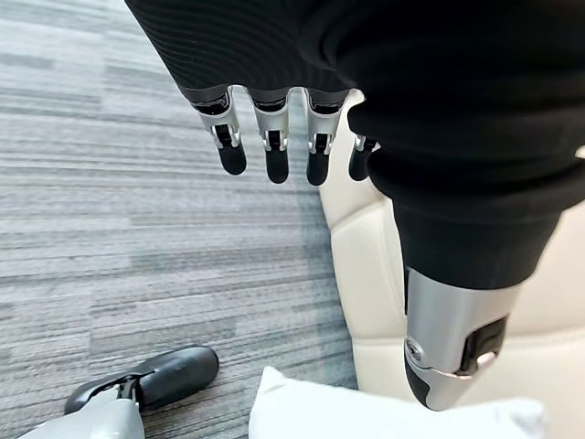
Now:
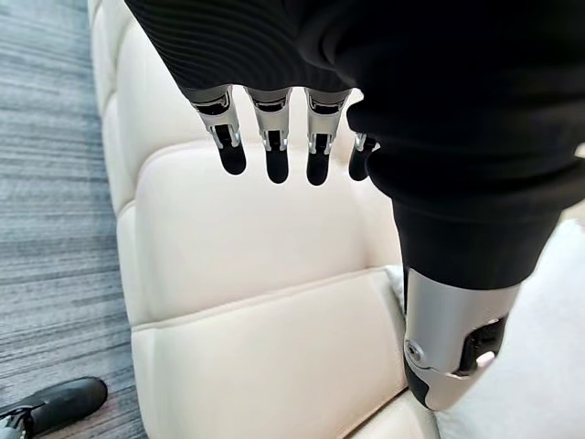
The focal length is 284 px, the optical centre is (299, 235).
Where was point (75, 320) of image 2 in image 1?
[294, 326]
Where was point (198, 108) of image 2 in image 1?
on the gripper
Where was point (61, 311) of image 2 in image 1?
[284, 316]
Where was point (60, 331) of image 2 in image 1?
[284, 336]
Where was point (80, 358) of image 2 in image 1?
[301, 365]
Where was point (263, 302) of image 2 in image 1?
out of view
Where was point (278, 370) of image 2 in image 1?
out of view
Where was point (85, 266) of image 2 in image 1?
[298, 273]
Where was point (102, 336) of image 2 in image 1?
[316, 344]
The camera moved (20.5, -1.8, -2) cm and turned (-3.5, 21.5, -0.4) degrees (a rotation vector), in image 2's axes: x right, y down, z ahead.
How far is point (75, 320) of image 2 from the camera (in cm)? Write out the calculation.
Same point in image 1: (294, 326)
Lens distortion: small
Corrected for the turn = (294, 326) rotated by (3.5, -21.5, 0.4) degrees = (182, 313)
Disparity in x = 182 - 75 = 107 px
Pixels from centre = 182 - 299 = -117 px
Depth = (focal length · move right - pixels from centre · move ahead) / disparity = (284 · 20.5 - (-117) · (-2)) / 107 = (5822 - 234) / 107 = 5588 / 107 = 52.2 cm
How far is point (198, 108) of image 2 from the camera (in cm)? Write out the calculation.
Same point in image 1: it moves with the camera, so can't triangulate
Depth ≈ 11.8 cm
